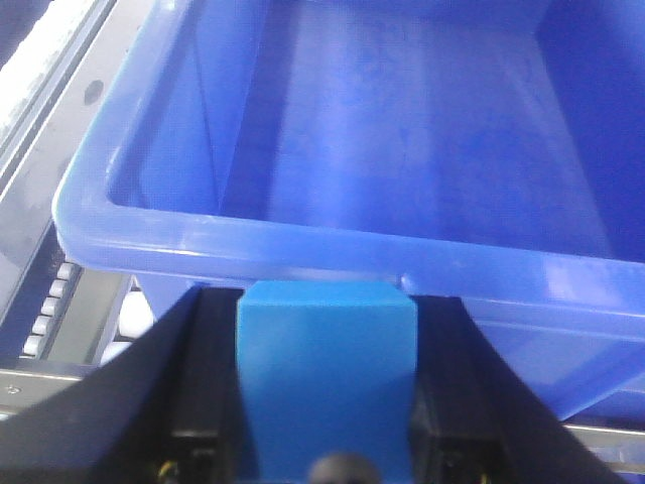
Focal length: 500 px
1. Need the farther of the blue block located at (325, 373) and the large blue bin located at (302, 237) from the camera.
large blue bin
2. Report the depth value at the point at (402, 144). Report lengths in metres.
0.448
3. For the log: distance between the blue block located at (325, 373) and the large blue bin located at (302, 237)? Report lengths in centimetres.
8.7
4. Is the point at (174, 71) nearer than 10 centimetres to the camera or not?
No
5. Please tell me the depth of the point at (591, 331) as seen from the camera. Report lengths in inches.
7.0
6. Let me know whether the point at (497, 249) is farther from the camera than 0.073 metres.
Yes
